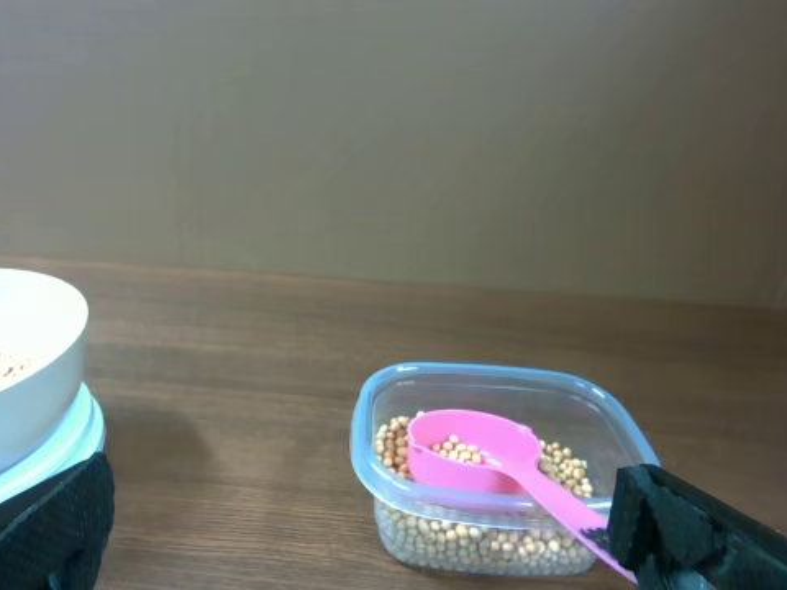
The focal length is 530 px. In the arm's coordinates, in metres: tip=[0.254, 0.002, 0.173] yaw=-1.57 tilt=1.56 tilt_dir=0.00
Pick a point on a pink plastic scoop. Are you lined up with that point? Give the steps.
Pink plastic scoop: pixel (505, 474)
Where the gripper would land if lowered vertically: below the image
Gap right in the image ≈ 0.072 m
Gap up in the image ≈ 0.126 m
Image right, in the arm's axes = (cos(yaw), sin(yaw)) = (cos(-1.57), sin(-1.57)) = (0.001, -1.000)
Image up, in the arm's axes = (-sin(yaw), cos(yaw)) = (1.000, 0.001)
Move = gap right · image right + gap up · image up = 0.072 · (0.001, -1.000) + 0.126 · (1.000, 0.001) = (0.126, -0.072) m
New position = tip + move = (0.254, 0.002) + (0.126, -0.072) = (0.380, -0.070) m
Length of the move = √(0.126² + (-0.072)²) = 0.145 m
Lined up (within 0.02 m)? 0.145 ≥ 0.02, so no
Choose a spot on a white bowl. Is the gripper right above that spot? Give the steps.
White bowl: pixel (4, 310)
Where the gripper would land if lowered vertically: below the image
Gap right in the image ≈ -0.243 m
Gap up in the image ≈ 0.242 m
Image right, in the arm's axes = (cos(yaw), sin(yaw)) = (cos(-1.57), sin(-1.57)) = (0.001, -1.000)
Image up, in the arm's axes = (-sin(yaw), cos(yaw)) = (1.000, 0.001)
Move = gap right · image right + gap up · image up = -0.243 · (0.001, -1.000) + 0.242 · (1.000, 0.001) = (0.242, 0.243) m
New position = tip + move = (0.254, 0.002) + (0.242, 0.243) = (0.496, 0.245) m
Length of the move = √(0.242² + 0.243²) = 0.343 m
Lined up (within 0.02 m)? 0.343 ≥ 0.02, so no
